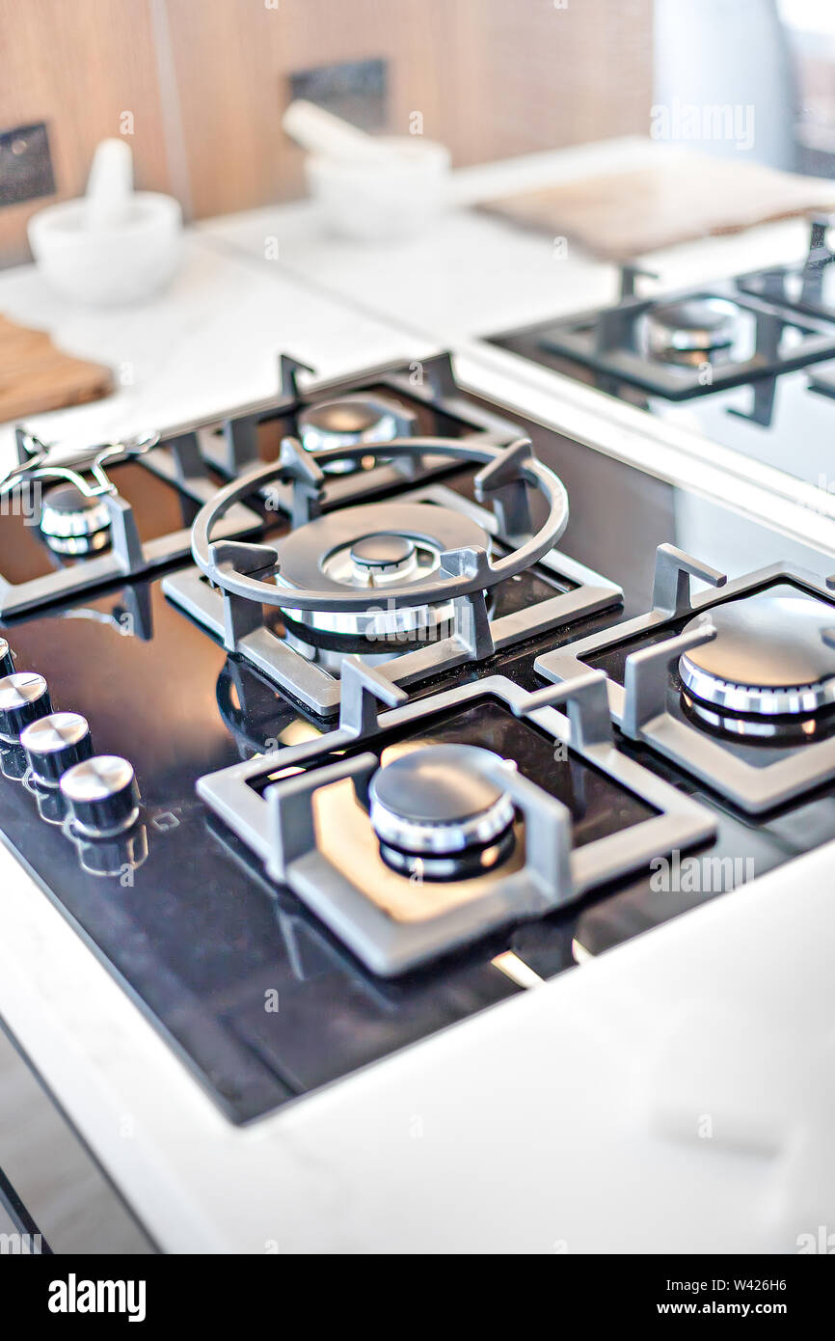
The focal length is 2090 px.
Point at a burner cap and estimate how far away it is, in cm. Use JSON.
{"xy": [375, 564], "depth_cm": 122.8}
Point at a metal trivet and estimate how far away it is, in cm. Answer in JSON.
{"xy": [474, 896], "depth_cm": 101.4}
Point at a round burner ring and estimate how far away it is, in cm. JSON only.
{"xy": [415, 593], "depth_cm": 115.6}
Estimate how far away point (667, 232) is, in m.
1.56
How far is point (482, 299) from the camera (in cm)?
164.6
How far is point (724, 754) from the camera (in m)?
1.09
